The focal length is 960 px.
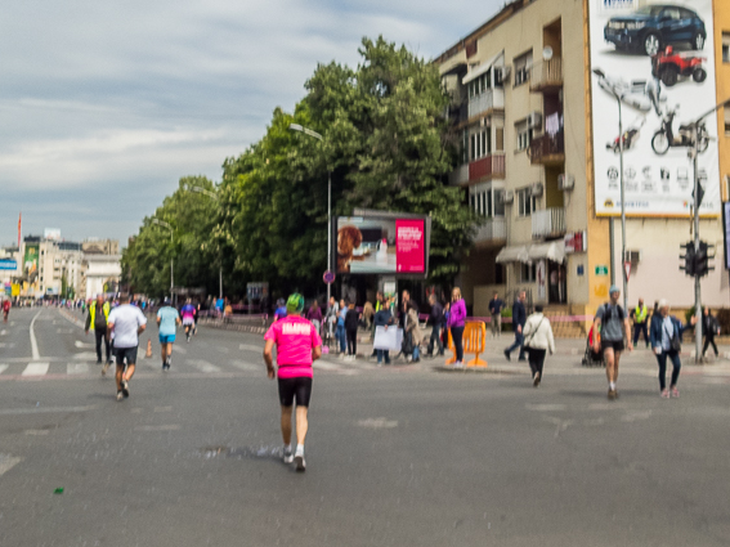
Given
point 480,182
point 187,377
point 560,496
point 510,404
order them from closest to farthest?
point 560,496 < point 510,404 < point 187,377 < point 480,182

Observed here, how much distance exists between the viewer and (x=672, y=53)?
39.5 meters

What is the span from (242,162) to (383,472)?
6075cm

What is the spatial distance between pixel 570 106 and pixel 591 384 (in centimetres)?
2355

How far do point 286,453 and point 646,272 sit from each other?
105 feet

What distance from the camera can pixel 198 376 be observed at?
21.0 metres

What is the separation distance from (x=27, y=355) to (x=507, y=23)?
2869cm

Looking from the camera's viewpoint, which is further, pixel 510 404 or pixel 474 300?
pixel 474 300

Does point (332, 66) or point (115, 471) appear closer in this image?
point (115, 471)

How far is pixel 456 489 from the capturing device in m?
8.17

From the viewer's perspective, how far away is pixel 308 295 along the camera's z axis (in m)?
60.3

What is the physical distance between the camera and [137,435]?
11.6 meters

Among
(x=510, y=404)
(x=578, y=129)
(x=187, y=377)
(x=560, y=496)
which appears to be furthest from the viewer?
(x=578, y=129)

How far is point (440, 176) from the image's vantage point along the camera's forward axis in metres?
51.4

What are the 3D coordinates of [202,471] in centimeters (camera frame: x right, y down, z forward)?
(-149, 182, 911)

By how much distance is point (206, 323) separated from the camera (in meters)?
71.5

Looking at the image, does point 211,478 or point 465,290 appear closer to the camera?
point 211,478

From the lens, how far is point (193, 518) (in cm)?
718

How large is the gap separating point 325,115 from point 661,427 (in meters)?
41.3

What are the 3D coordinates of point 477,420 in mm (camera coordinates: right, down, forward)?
(1508, 1957, 13032)

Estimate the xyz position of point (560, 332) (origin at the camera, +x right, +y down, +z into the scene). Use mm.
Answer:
(7692, 2308, 37786)

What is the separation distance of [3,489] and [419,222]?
36684 millimetres

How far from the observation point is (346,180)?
50.9 meters
